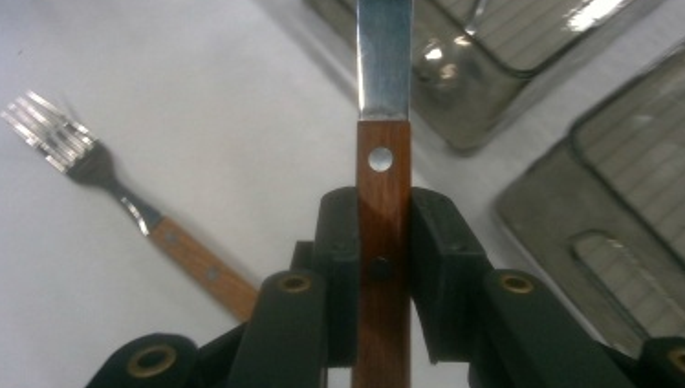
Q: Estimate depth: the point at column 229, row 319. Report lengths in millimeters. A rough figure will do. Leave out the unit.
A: 191
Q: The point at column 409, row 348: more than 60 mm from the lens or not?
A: Yes
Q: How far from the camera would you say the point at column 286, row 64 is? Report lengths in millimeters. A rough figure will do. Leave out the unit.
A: 237
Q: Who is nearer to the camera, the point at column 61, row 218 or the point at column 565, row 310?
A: point at column 565, row 310
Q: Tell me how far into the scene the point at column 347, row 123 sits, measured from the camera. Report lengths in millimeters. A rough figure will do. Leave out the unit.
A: 225
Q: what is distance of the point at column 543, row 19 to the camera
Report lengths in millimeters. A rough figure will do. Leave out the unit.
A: 247
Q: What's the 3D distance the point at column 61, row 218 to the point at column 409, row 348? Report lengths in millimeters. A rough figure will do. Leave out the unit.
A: 200
